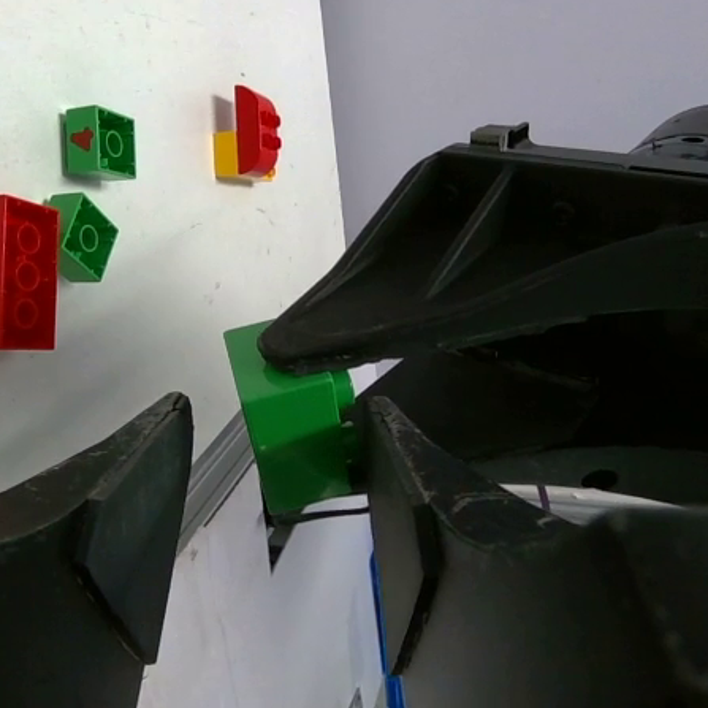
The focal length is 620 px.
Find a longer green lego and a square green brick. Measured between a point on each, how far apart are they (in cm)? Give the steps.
Longer green lego: pixel (301, 439), depth ≈ 13.2 cm
Square green brick: pixel (97, 133), depth ≈ 30.5 cm
Difference in the image plane ≈ 15.8 cm
Depth difference = 30.5 − 13.2 = 17.3 cm
Distance = √(difference in the image plane² + depth difference²) = √(15.8² + 17.3²) = 23.4 cm
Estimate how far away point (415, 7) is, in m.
0.696
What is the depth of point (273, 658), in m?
0.581
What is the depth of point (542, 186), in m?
0.150
